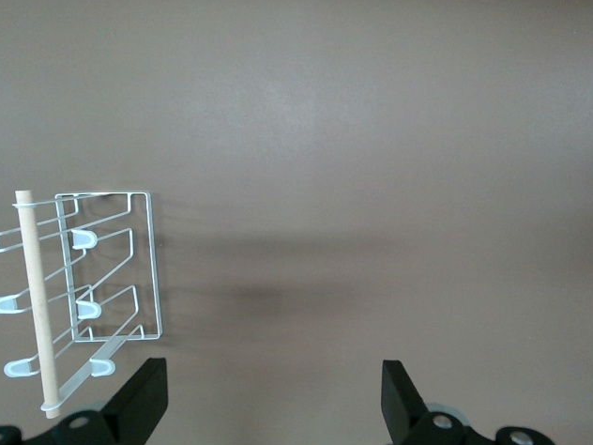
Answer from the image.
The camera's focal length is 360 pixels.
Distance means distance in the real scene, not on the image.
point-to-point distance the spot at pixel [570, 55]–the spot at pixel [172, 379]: 0.731 m
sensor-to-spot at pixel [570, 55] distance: 0.486 m
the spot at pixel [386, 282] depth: 0.536 m
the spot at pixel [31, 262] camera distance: 0.338 m
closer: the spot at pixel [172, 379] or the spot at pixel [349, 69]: the spot at pixel [349, 69]
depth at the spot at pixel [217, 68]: 0.475 m
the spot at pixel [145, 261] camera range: 0.519 m
